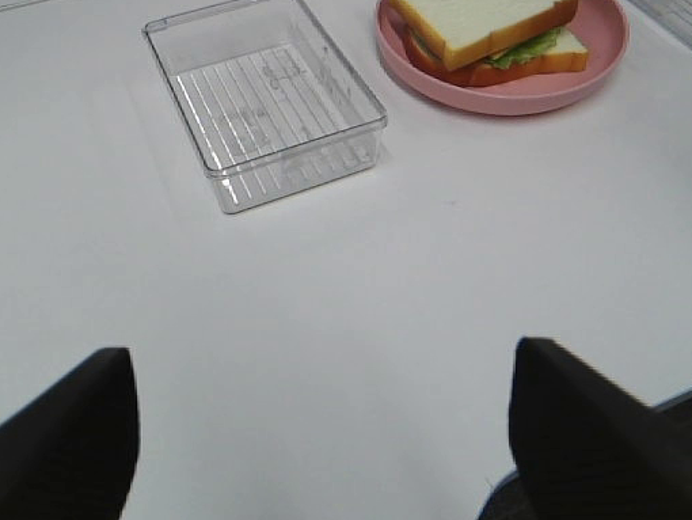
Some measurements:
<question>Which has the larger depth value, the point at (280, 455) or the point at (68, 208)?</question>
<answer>point at (68, 208)</answer>
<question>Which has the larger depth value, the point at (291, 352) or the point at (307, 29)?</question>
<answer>point at (307, 29)</answer>
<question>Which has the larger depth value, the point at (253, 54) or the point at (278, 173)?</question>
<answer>point at (253, 54)</answer>
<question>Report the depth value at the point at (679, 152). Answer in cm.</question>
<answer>50.7</answer>
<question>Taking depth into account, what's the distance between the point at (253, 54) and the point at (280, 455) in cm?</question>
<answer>35.9</answer>
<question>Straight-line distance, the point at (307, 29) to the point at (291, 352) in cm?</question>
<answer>28.2</answer>
